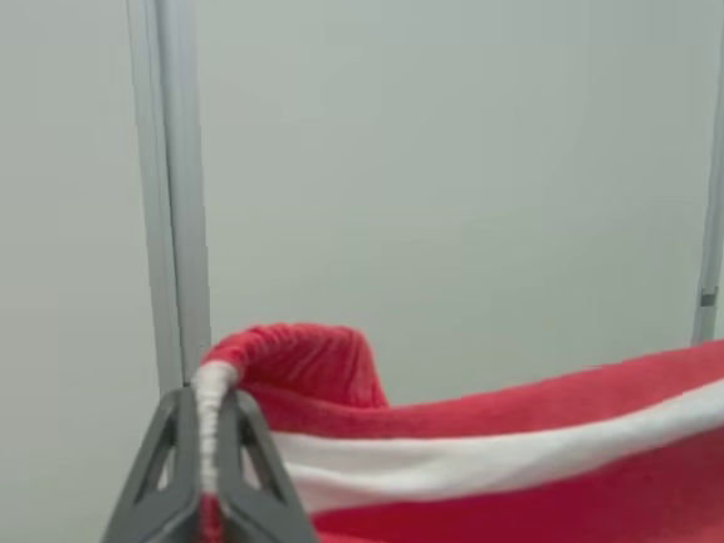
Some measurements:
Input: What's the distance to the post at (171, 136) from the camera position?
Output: Around 57.3cm.
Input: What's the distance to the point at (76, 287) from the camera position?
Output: Around 52.6cm.
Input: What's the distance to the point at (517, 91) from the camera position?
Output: Around 83.9cm.
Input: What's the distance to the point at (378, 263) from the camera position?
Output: Around 74.2cm.
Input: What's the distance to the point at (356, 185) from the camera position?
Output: Around 70.7cm.
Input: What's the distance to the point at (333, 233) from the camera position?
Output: Around 69.9cm.
